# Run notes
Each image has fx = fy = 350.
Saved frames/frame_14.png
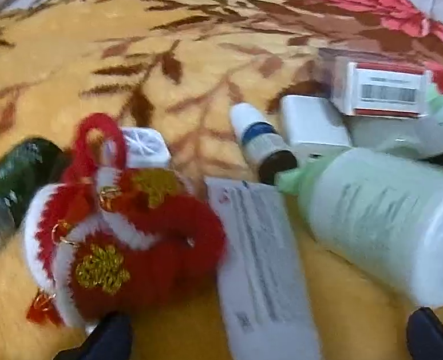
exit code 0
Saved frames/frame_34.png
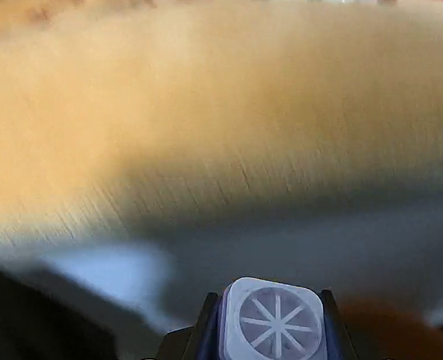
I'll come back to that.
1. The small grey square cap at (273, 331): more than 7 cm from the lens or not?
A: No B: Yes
B: Yes
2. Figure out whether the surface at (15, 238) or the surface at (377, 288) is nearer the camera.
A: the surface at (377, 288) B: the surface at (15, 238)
B: the surface at (15, 238)
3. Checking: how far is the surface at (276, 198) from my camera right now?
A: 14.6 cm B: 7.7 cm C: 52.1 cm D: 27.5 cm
A: 14.6 cm
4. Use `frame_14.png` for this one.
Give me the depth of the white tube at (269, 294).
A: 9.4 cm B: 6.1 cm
A: 9.4 cm
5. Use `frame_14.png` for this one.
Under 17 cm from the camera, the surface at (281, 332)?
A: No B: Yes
B: Yes
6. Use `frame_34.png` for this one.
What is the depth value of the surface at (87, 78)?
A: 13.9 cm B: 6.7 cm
A: 13.9 cm
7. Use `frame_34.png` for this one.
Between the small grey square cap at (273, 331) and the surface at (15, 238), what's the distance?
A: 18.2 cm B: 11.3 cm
B: 11.3 cm
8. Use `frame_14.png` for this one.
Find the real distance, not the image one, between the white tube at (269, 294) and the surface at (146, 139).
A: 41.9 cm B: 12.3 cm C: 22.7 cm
B: 12.3 cm
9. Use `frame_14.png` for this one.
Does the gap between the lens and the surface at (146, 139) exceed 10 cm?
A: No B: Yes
B: Yes
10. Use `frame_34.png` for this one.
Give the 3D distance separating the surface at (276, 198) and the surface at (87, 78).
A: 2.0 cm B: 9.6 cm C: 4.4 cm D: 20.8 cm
B: 9.6 cm
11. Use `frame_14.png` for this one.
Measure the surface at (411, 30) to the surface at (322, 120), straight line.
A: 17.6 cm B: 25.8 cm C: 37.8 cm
C: 37.8 cm
